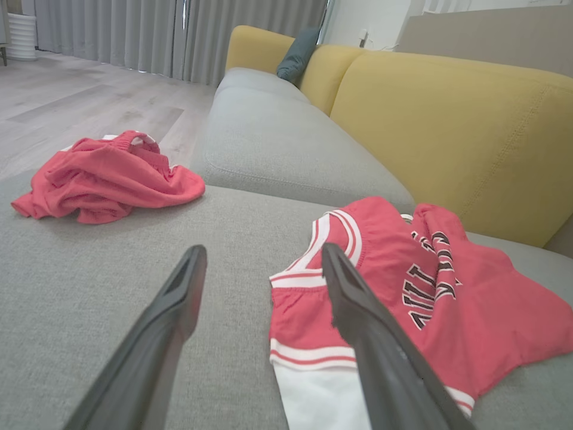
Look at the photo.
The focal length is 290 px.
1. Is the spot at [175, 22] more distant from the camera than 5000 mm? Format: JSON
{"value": false}
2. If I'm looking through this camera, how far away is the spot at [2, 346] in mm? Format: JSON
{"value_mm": 164}
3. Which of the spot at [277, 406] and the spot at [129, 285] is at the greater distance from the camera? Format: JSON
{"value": "spot at [129, 285]"}
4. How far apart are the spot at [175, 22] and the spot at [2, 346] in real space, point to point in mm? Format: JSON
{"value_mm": 3801}
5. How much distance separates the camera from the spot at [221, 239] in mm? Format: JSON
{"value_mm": 313}
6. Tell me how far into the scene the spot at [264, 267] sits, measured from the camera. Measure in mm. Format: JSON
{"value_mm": 291}
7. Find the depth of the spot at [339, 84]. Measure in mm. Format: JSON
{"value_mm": 1631}
